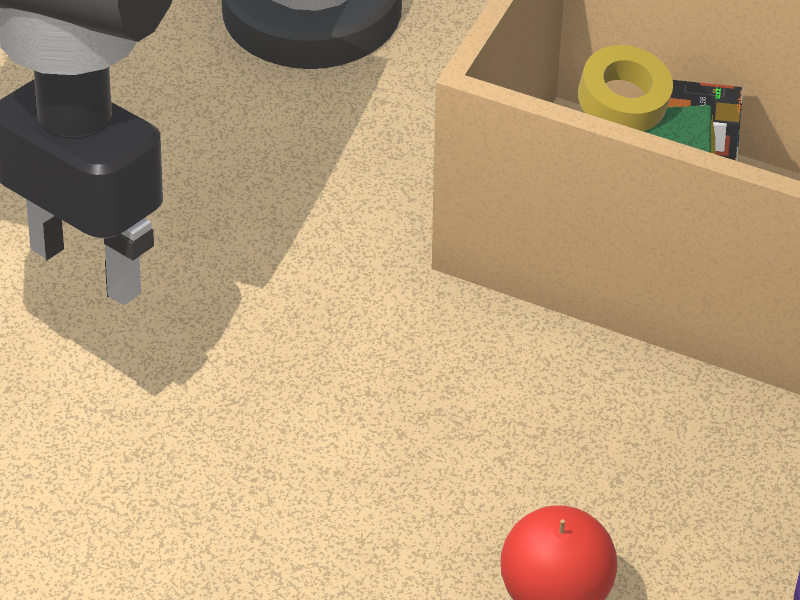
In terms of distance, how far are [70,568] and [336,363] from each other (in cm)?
22.5

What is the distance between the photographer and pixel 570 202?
1.500m

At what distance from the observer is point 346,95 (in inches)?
67.52

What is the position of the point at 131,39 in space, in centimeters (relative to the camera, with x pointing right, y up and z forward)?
(-14.3, 13.9, 128.3)

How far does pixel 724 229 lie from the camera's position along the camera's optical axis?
1.457 meters

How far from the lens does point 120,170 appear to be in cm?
134.5

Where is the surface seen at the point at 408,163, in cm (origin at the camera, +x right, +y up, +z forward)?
(0.6, 9.5, 167.0)

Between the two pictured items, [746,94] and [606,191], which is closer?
[606,191]

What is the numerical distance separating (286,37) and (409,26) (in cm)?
10.5

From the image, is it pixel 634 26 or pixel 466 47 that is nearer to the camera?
pixel 466 47

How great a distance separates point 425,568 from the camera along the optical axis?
1.441 meters

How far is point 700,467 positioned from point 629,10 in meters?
0.328

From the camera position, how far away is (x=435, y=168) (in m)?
1.532

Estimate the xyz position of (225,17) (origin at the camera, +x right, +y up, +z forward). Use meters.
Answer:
(-0.127, 0.206, 1.748)

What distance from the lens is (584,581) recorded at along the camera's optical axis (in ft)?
4.512

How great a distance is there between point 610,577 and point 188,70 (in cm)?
54.7

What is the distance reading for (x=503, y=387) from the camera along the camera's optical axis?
153.6 cm

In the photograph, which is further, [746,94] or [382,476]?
[746,94]

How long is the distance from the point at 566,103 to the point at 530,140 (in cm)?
23.7

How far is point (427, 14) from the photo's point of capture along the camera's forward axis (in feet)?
5.818

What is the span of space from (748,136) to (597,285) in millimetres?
191
